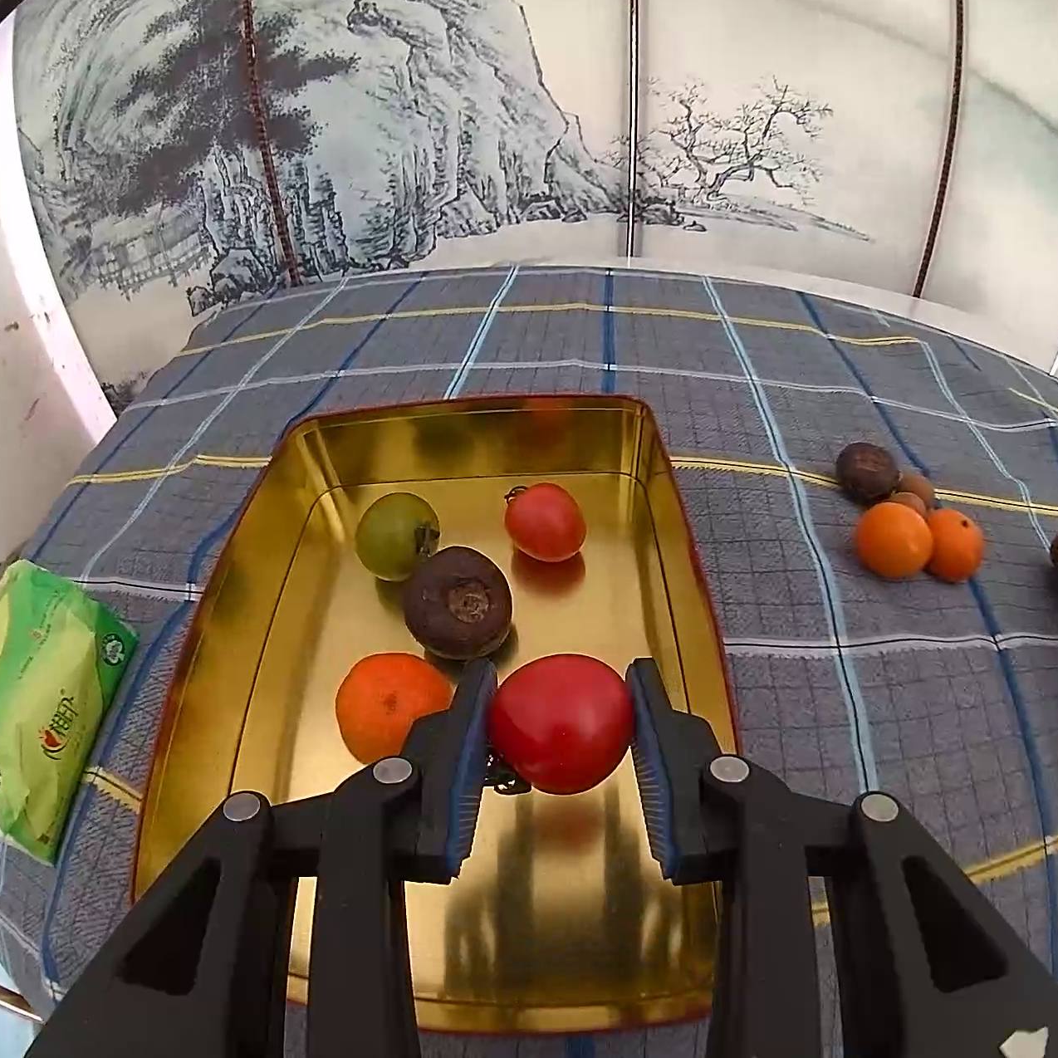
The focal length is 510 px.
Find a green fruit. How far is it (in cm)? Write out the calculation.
Pixel: (397, 535)
Opposite edges: (364, 566), (426, 502)
Apparent size = √((426 - 364)² + (566 - 502)²) = 89 px
True size ≈ 3.7 cm
Depth = focal length · true size / apparent size = 510 · 3.7 / 89 = 21.2 cm
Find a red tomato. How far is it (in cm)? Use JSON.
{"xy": [563, 714], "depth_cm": 9.5}
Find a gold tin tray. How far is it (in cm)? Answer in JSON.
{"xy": [558, 928], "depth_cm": 12.8}
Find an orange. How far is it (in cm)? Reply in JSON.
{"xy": [383, 692], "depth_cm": 14.8}
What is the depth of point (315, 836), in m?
0.065
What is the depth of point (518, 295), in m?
0.447
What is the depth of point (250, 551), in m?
0.185
